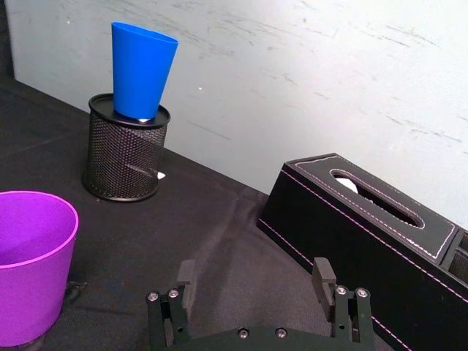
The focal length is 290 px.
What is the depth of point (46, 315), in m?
0.18
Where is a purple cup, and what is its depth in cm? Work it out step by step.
Pixel: (38, 221)
Endpoints: (39, 192), (39, 336)
Apparent size = 336 - 192 = 144 px
Real size ~ 9.2 cm
Depth = focal length * real size / apparent size = 290 * 9.2 / 144 = 18.5 cm
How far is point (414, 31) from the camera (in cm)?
51.3
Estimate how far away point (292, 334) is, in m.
0.11
